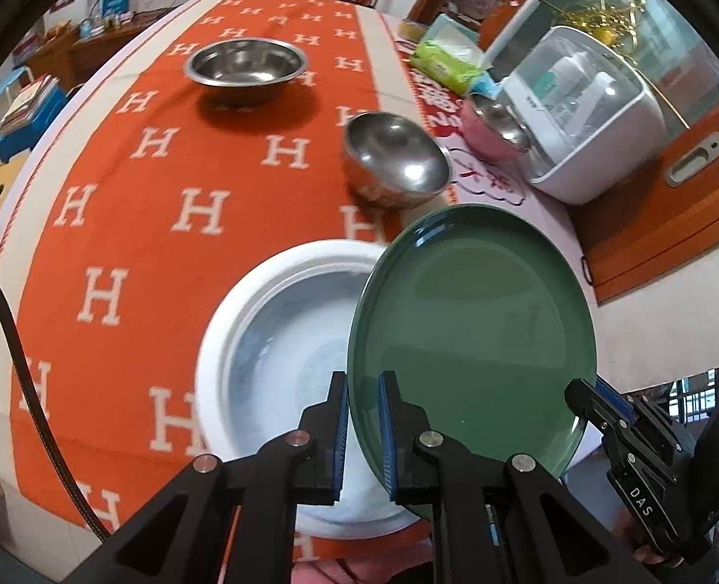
What is the depth value of the white plate @ [273, 344]? In cm, please. Number only.
20.0
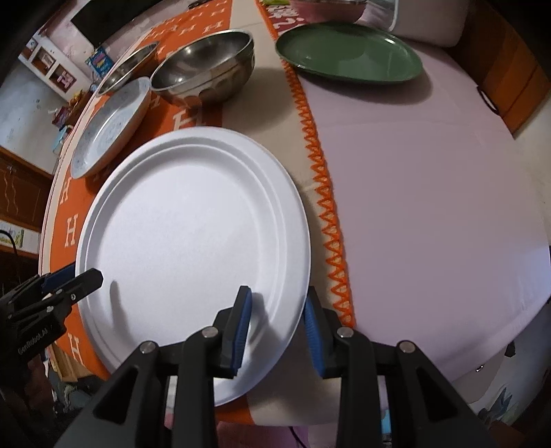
What is the depth value of the white paper plate @ [193, 234]? In cm, please. Number only.
14.4
